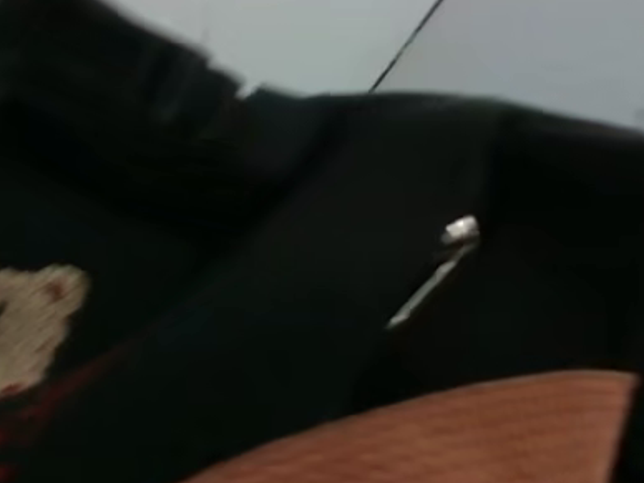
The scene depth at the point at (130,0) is 73.9 centimeters.
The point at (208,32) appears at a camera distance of 78.0 centimeters.
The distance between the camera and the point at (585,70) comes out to 77.0 centimeters.
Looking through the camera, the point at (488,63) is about 82.7 centimeters away.
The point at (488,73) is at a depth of 82.0 centimeters.
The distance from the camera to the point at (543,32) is 81.7 centimeters.
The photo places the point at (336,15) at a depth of 84.1 centimeters.
